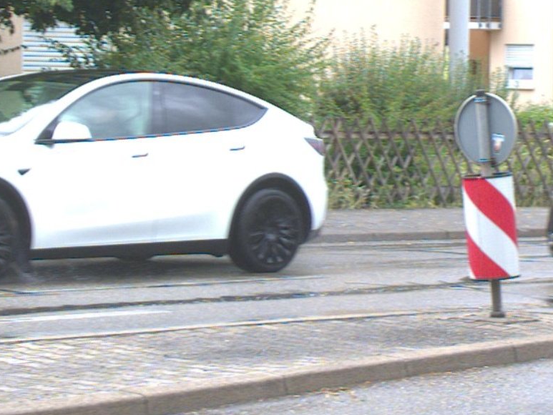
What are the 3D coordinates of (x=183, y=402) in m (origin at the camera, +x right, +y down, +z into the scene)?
(-0.41, 0.86, 10.88)

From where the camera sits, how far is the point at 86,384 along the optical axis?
37.9 feet

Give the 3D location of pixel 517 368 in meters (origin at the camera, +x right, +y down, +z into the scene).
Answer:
(1.27, 0.84, 13.01)

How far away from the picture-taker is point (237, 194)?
63.9ft

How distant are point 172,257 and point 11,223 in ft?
5.31

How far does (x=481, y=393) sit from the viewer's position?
12191mm

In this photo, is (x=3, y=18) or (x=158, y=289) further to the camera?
(x=3, y=18)

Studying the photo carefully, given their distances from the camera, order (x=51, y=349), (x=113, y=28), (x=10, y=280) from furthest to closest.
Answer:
(x=113, y=28)
(x=10, y=280)
(x=51, y=349)

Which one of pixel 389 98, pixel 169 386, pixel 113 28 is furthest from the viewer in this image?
pixel 389 98

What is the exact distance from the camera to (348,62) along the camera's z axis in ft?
115

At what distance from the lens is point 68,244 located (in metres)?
18.3

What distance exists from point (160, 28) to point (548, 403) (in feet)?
49.8

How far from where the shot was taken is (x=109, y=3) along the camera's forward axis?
26.0 m

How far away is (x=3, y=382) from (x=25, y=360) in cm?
69

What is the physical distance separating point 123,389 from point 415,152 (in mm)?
17222

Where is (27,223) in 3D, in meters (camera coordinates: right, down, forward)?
(-1.84, 0.12, 18.11)

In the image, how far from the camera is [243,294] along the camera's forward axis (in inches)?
704

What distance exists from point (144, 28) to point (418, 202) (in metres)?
4.17

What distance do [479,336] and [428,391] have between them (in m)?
1.99

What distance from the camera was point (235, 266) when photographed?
20644 mm

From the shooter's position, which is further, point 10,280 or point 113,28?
point 113,28

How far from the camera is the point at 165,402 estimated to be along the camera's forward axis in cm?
1081

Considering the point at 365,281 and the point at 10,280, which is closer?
the point at 10,280
